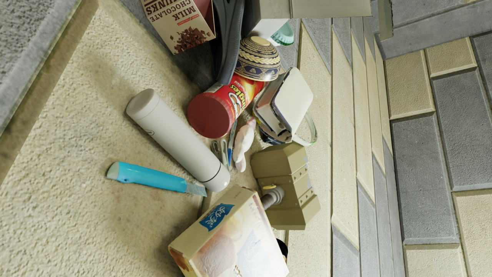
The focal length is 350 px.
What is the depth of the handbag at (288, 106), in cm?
80.0
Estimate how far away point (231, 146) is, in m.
0.733
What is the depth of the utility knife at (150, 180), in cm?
55.2
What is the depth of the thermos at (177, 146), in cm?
58.2
